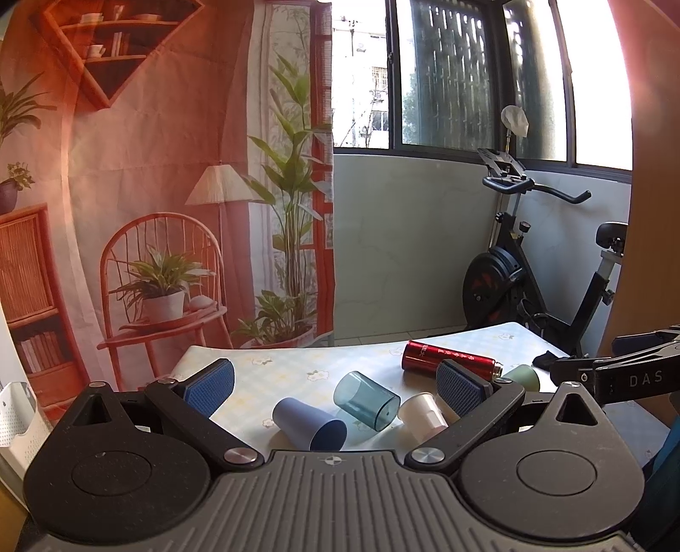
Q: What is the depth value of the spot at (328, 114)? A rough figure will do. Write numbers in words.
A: one hundred ten centimetres
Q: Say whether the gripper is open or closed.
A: Open
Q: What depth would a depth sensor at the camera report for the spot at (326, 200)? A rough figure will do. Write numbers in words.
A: one hundred twenty centimetres
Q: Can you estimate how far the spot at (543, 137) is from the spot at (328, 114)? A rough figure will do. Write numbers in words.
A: one hundred twenty-one centimetres
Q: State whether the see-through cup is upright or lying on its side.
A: Lying on its side
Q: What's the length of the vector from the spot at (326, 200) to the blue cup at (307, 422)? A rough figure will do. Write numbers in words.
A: ninety-six centimetres
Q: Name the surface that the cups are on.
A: A table with a light patterned covering
